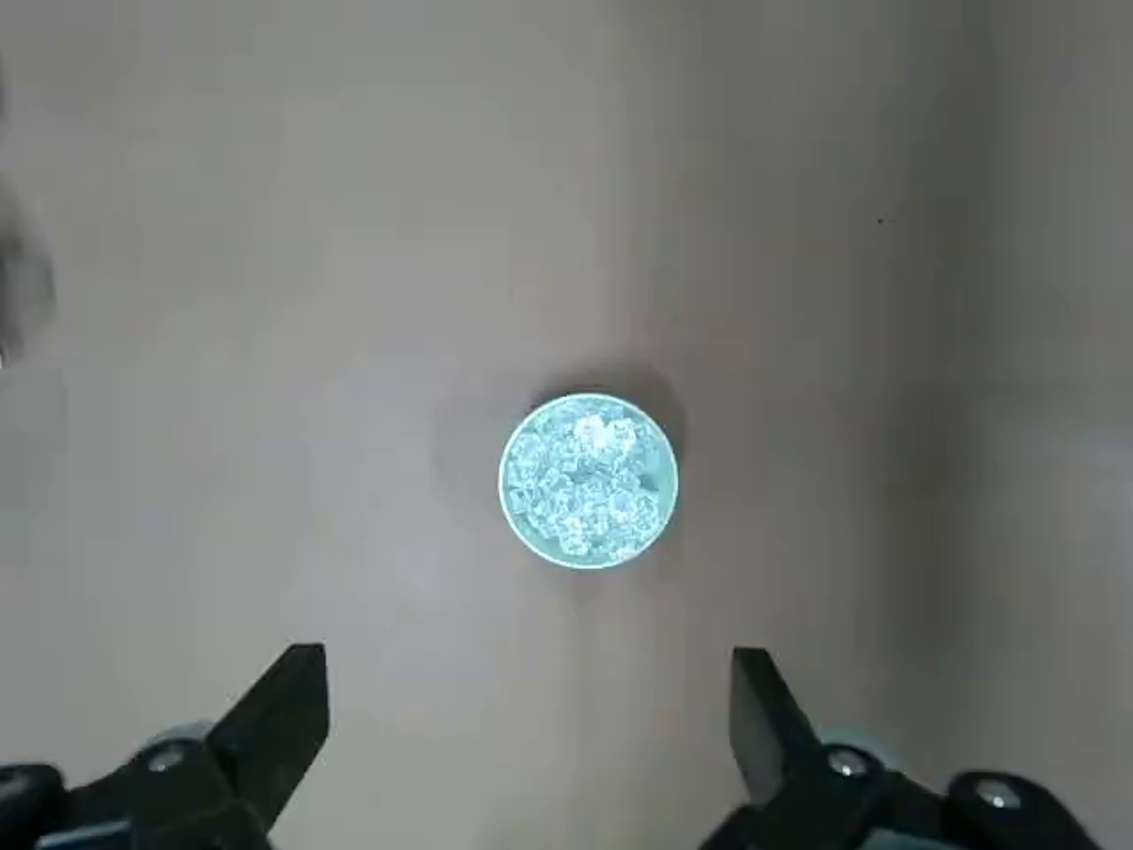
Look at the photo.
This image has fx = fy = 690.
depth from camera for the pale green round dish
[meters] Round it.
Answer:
around 0.53 metres
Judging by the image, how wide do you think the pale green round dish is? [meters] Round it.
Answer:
around 0.13 metres
